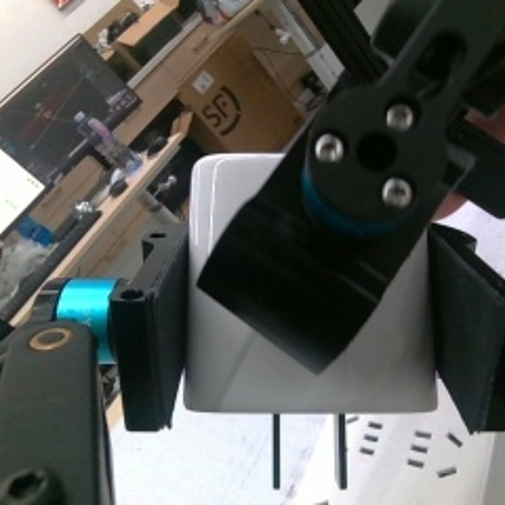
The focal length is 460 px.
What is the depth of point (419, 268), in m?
0.084
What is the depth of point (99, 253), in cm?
228.7
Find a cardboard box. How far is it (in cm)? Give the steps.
Position in the image: (249, 120)
Opposite edges: (193, 139), (273, 80)
Size in pixels = √((273 - 193)² + (139 - 80)²) = 99 px
Real size ≈ 58.9 cm
Distance from the camera = focal length · real size / size in pixels = 460 · 58.9 / 99 = 273.7 cm
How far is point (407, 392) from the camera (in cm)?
8.4
